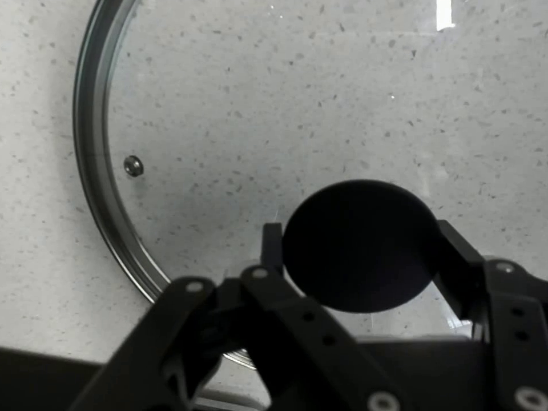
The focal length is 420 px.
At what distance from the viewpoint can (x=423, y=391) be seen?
8.0 centimetres

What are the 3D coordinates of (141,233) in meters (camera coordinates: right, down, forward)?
(-0.078, 0.016, 0.246)

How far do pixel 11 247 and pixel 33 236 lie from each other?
2.0 centimetres

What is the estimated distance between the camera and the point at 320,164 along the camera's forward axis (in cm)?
21.0

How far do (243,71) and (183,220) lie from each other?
9.2cm

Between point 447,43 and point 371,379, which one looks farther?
point 447,43

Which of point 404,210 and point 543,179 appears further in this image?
point 543,179

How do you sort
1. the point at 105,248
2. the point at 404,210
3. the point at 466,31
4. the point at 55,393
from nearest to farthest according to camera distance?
the point at 404,210
the point at 466,31
the point at 105,248
the point at 55,393

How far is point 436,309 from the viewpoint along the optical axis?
243 millimetres

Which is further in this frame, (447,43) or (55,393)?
(55,393)

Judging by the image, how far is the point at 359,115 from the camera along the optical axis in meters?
0.196

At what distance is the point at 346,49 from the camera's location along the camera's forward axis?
0.183m

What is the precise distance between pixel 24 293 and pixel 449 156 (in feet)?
0.914

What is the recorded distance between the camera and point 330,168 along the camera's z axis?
0.211 metres

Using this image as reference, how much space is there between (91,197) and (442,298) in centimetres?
20.5

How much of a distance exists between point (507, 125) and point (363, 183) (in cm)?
9.1

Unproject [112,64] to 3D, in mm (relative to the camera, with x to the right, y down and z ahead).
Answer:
(-77, -68, 201)

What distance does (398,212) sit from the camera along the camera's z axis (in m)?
0.148

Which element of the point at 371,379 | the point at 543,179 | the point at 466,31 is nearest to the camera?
the point at 371,379

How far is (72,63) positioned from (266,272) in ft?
0.507

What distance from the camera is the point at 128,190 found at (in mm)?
233

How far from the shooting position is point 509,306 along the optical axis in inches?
3.70

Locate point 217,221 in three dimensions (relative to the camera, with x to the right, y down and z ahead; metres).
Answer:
(-0.032, 0.009, 0.235)
